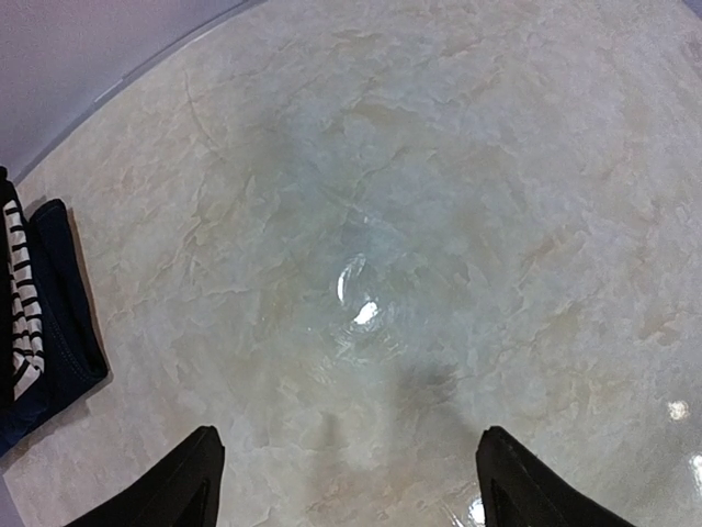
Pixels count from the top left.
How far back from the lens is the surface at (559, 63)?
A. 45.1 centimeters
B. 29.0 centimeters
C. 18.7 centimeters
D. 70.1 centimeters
B
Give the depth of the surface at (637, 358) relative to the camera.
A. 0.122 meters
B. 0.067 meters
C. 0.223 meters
C
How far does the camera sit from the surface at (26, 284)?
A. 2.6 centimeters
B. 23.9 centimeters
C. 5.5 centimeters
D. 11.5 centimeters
B
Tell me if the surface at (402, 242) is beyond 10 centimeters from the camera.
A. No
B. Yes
B
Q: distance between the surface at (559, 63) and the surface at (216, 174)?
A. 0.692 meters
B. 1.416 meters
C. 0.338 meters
C
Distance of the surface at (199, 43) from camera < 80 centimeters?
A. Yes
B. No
A
